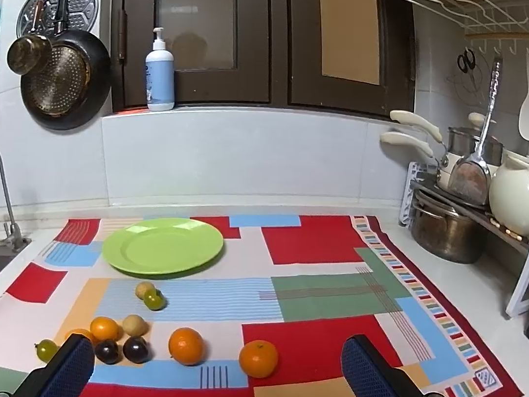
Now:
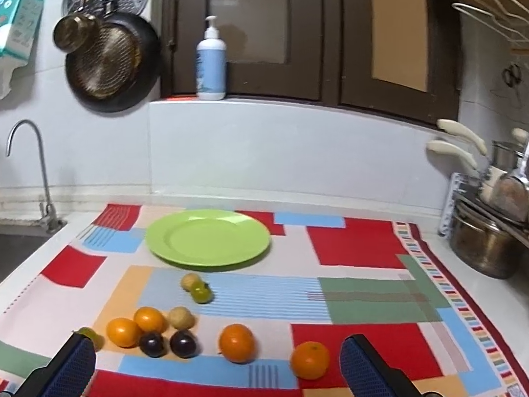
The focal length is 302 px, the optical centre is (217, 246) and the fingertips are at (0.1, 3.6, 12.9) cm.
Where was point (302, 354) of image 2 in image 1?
[248, 353]
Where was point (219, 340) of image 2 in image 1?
[168, 344]
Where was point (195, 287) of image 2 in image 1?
[148, 295]
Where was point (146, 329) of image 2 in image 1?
[101, 338]
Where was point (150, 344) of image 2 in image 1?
[105, 352]
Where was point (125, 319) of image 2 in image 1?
[83, 329]
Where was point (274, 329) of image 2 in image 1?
[225, 330]
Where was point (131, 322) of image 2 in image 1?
[87, 332]
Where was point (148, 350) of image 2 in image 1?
[104, 357]
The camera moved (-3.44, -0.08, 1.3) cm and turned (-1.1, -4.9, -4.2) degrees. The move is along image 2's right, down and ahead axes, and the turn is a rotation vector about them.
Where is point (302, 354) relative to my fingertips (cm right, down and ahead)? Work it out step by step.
Match in image 1: (248, 353)
Lens distortion: too large to triangulate
Depth by eye ≈ 27.3 cm
Right of the camera ≈ 8.3 cm
Down from the camera ≈ 10.5 cm
Offset = (right, down, depth) - fingertips = (8.3, 10.5, 27.3) - (0.1, 3.6, 12.9) = (8.2, 6.9, 14.4) cm
Between the fingers? no
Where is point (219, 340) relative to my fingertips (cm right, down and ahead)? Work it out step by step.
Match in image 1: (168, 344)
Lens distortion: too large to triangulate
Depth by eye ≈ 29.8 cm
Right of the camera ≈ 0.2 cm
Down from the camera ≈ 9.6 cm
Offset = (right, down, depth) - fingertips = (0.2, 9.6, 29.8) - (0.1, 3.6, 12.9) = (0.1, 6.0, 16.9) cm
Between the fingers? no
